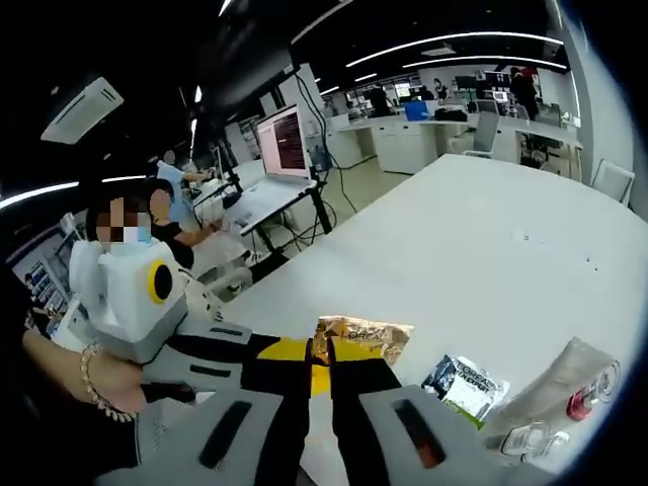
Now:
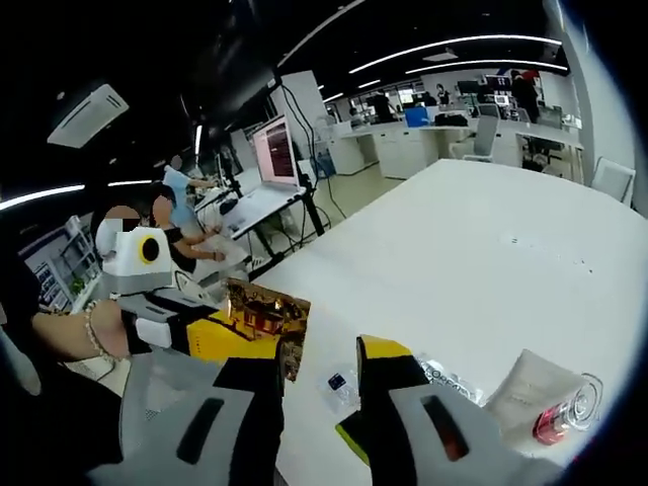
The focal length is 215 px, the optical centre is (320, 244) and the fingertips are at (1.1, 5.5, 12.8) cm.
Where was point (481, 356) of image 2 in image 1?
[504, 351]
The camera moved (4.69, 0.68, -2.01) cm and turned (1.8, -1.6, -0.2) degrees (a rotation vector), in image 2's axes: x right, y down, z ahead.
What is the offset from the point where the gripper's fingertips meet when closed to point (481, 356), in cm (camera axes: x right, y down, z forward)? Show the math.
Same point in image 1: (504, 351)
Lens distortion: too large to triangulate
Depth by eye ≈ 20.4 cm
Right of the camera ≈ 22.3 cm
Down from the camera ≈ 15.7 cm
From the fingertips = (right, down, depth) − fingertips = (22.3, 15.7, 20.4) − (1.1, 5.5, 12.8) = (21.2, 10.2, 7.6) cm
Would the fingertips close on that exact spot? no
